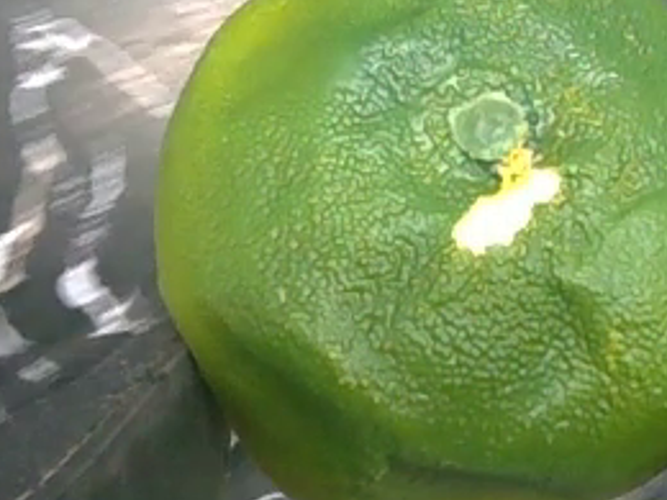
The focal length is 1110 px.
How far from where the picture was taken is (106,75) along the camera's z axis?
0.280m

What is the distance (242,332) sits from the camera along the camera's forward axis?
4.53 inches

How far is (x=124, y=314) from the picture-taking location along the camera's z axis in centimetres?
28.1

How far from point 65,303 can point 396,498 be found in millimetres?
177

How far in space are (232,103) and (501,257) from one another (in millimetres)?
34

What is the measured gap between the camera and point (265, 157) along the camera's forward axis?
11.5 centimetres

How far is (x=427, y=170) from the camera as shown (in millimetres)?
111

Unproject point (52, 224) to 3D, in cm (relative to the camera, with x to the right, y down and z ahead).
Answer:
(-6.7, -0.7, 27.9)

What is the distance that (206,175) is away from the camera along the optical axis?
119 mm

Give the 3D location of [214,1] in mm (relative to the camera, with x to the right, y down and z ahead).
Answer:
(-29, -63, 282)

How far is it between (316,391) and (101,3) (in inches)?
7.55

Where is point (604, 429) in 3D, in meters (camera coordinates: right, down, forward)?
(0.028, 0.018, 0.112)

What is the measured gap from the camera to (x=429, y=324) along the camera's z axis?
0.355 ft

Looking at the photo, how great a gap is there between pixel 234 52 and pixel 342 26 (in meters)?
0.013

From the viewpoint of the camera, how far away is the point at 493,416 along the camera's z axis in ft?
0.358

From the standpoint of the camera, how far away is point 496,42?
4.53 inches

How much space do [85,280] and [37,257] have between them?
0.013 meters
